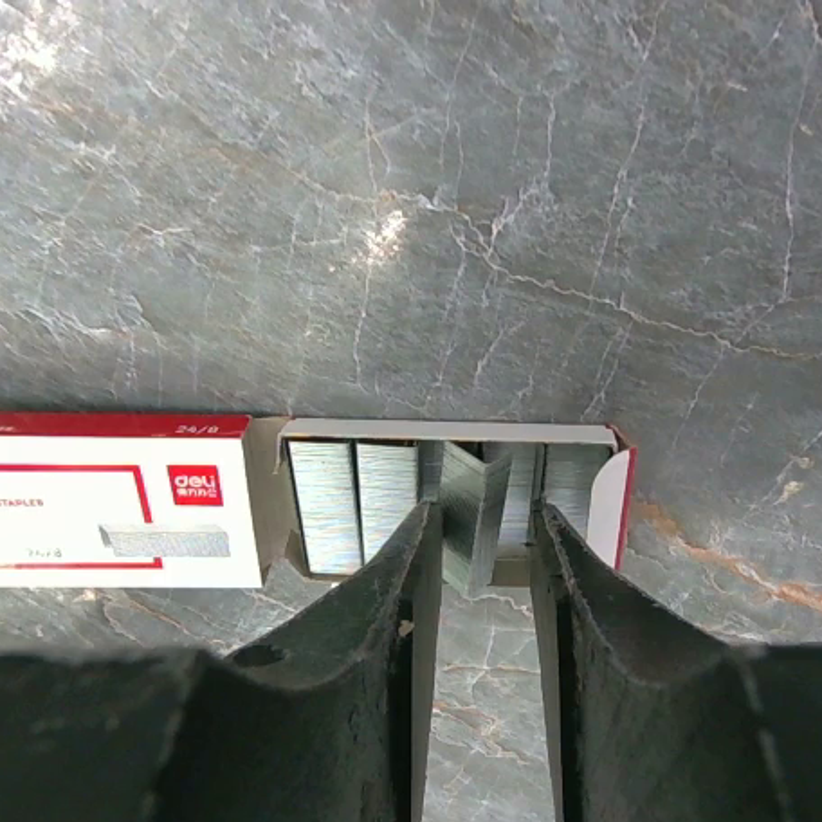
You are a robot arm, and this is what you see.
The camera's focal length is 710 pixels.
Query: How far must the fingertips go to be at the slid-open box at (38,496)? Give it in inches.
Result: 3.6 inches
